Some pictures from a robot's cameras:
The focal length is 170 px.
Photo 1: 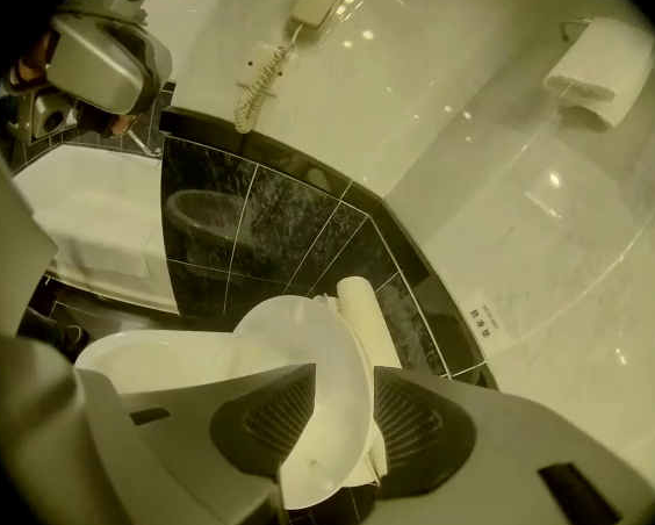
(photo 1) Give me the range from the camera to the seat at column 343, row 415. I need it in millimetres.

About 152 millimetres.

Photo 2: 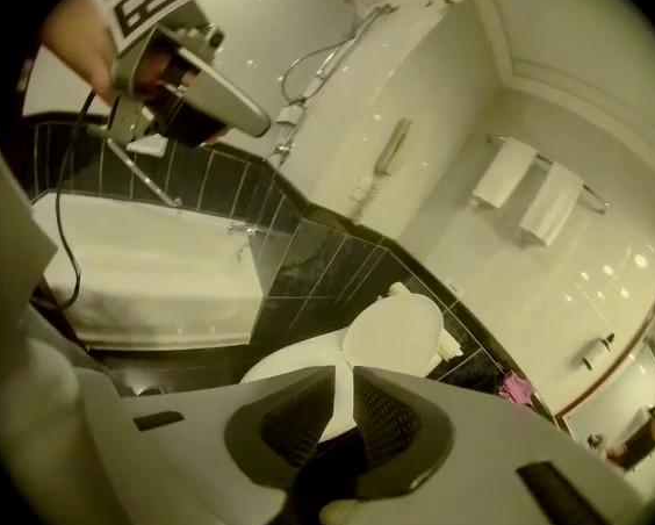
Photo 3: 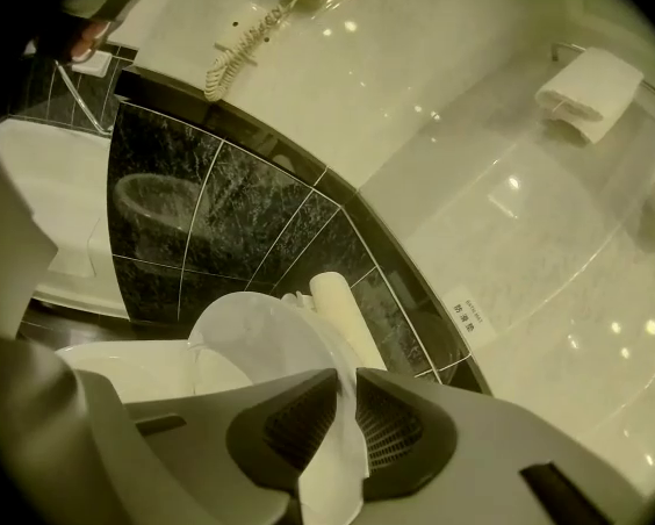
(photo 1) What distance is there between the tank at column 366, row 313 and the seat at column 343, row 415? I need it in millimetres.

About 214 millimetres.

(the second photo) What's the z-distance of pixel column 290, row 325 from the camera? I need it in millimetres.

About 1037 millimetres.

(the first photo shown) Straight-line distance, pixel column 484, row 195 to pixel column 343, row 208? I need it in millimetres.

About 353 millimetres.

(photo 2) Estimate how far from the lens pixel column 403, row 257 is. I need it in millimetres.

About 891 millimetres.

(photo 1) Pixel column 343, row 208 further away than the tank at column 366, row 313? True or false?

True.

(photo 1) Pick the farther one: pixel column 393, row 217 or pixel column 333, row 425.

Pixel column 393, row 217.

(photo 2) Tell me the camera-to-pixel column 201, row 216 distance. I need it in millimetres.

About 1067 millimetres.

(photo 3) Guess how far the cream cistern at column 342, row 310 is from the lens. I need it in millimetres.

About 326 millimetres.

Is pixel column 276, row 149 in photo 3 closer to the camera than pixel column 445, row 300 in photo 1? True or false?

False.

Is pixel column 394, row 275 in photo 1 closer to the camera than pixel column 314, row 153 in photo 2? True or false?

True.

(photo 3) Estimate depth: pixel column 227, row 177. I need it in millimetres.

About 347 millimetres.

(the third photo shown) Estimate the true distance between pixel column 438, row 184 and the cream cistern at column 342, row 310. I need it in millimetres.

About 323 millimetres.

